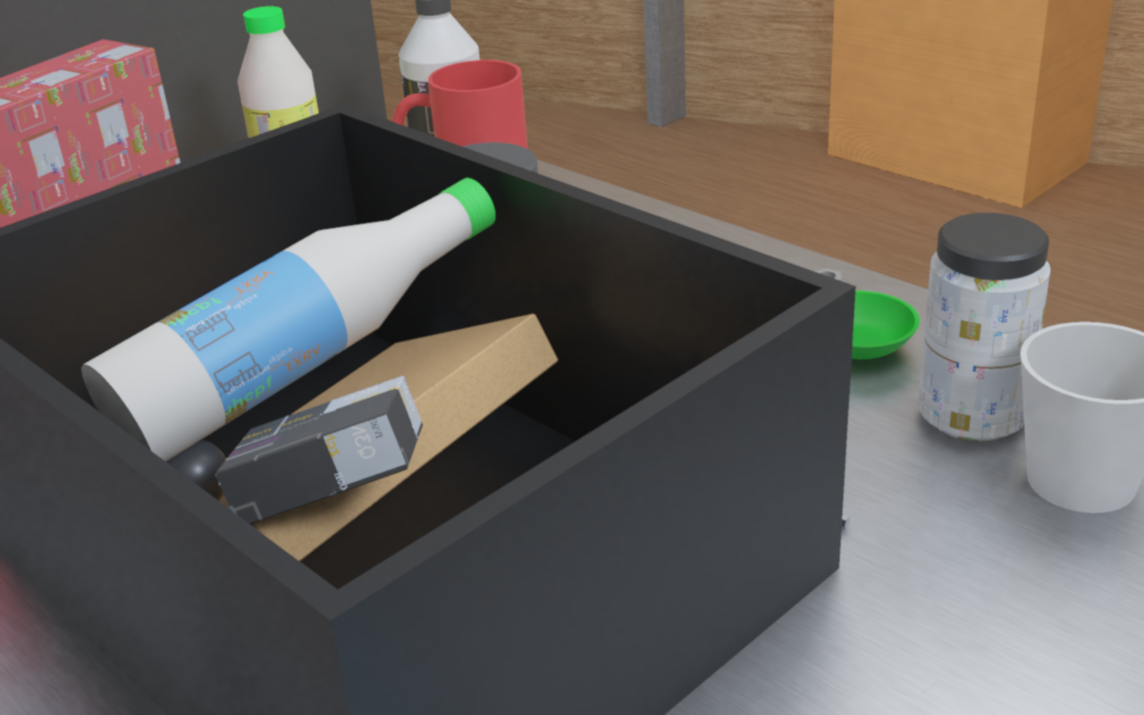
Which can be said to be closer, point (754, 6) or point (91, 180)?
point (91, 180)

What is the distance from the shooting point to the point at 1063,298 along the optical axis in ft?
8.524

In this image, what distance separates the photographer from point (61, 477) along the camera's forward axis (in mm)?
603

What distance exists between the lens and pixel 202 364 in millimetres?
629

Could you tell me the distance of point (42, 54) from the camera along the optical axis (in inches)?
42.61

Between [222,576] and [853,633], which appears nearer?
[222,576]

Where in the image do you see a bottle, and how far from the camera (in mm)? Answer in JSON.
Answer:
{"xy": [273, 323], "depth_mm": 649}

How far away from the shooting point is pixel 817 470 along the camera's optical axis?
0.648 meters

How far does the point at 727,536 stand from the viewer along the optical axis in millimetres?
607

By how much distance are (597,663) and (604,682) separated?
0.014 meters

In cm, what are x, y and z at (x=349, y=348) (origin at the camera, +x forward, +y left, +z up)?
(92.5, 15.5, 0.7)

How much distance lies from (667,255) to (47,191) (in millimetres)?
477

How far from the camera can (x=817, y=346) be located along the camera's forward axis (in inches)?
23.90

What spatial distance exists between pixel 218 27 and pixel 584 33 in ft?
8.077

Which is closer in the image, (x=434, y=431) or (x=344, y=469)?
(x=344, y=469)

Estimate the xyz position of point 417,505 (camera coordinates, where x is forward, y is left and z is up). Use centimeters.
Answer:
(76.6, 8.9, -8.6)

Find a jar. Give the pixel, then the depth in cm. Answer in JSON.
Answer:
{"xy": [981, 323], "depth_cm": 74.5}

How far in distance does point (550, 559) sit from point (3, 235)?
392 millimetres

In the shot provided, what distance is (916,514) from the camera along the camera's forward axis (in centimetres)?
73.7
